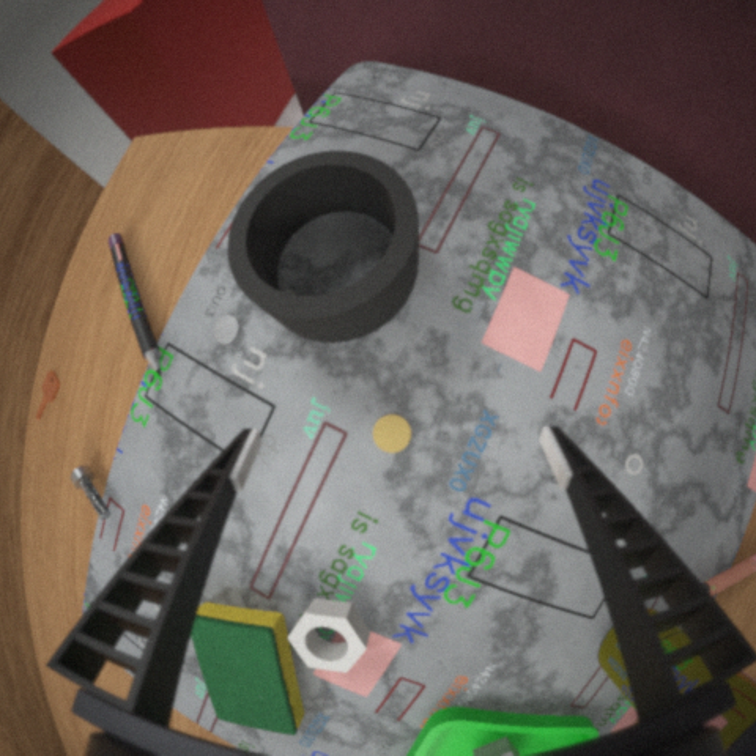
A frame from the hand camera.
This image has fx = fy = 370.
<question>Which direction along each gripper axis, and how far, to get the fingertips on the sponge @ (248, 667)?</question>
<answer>9.0 cm to the left, 15.1 cm down, 3.8 cm back</answer>
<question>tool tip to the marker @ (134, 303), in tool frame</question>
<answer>18.2 cm to the left, 1.3 cm up, 11.5 cm forward</answer>
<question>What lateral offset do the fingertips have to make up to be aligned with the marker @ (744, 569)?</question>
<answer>24.7 cm to the right</answer>
